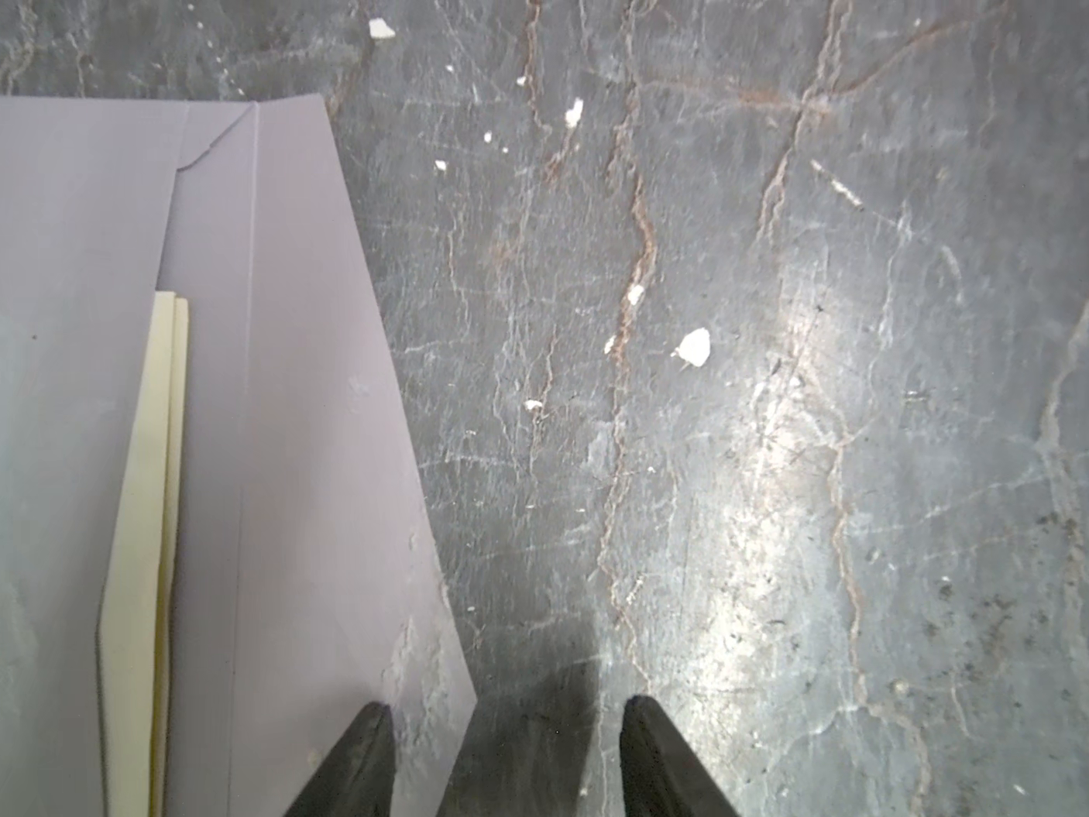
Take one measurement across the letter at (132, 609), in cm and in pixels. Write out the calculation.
True span ≈ 1.6 cm
Opposite edges: (102, 608), (170, 611)
Apparent span = √((170 - 102)² + (611 - 608)²) = 68 px
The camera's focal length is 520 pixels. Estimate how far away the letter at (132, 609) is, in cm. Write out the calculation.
Depth = focal length × true span / apparent span = 520 × 1.6 / 68 = 12.2 cm
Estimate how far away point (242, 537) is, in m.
0.11
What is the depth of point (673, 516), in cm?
11.2
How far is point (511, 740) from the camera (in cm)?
11.2
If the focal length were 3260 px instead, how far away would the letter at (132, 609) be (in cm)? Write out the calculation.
Depth = focal length × true span / apparent span = 3260 × 1.6 / 68 = 76.7 cm
